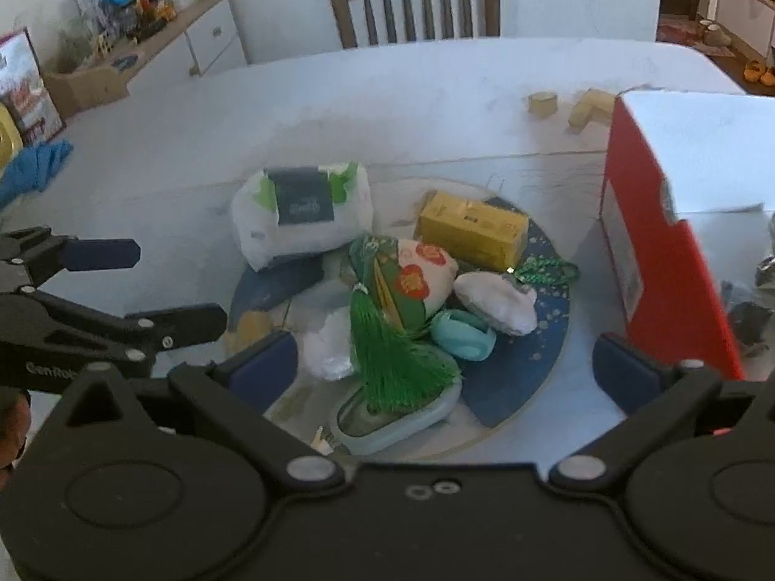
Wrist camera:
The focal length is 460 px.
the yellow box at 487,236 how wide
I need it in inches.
Something like 1.7 inches.
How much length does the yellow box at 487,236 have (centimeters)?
around 7.6 centimeters
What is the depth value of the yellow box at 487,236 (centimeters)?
The camera is 30.3 centimeters from the yellow box at 487,236.
